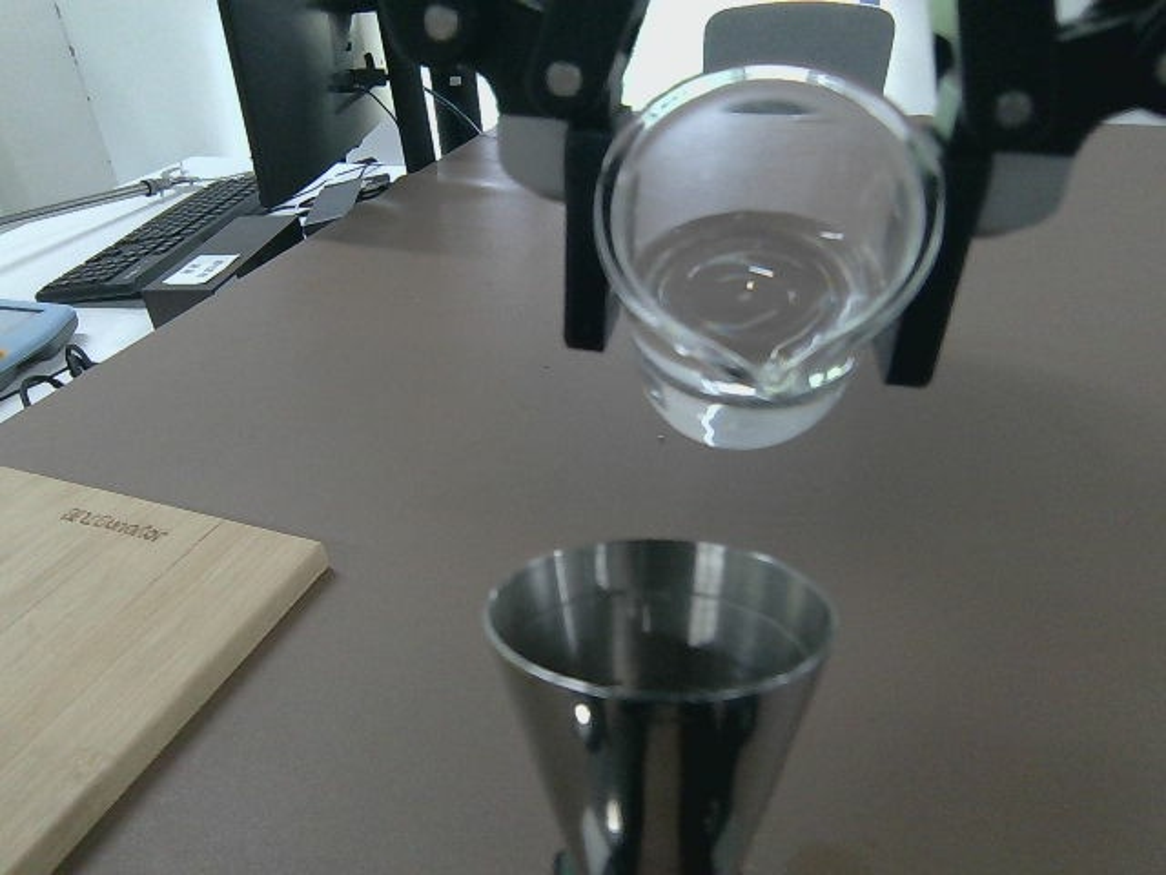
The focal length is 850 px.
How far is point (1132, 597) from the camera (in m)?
0.40
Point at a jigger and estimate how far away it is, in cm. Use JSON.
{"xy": [662, 660], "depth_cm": 12.8}
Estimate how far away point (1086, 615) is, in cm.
38.9
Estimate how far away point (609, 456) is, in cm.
51.7
